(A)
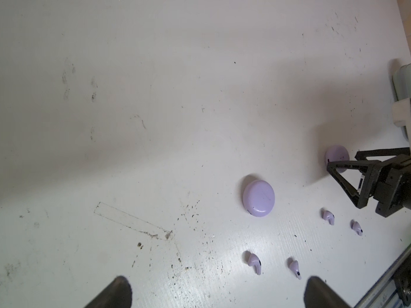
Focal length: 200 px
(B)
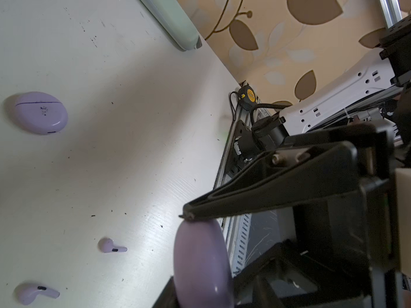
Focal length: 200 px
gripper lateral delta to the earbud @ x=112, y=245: 142 mm to the left
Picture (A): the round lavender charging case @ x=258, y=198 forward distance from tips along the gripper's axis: 168 mm
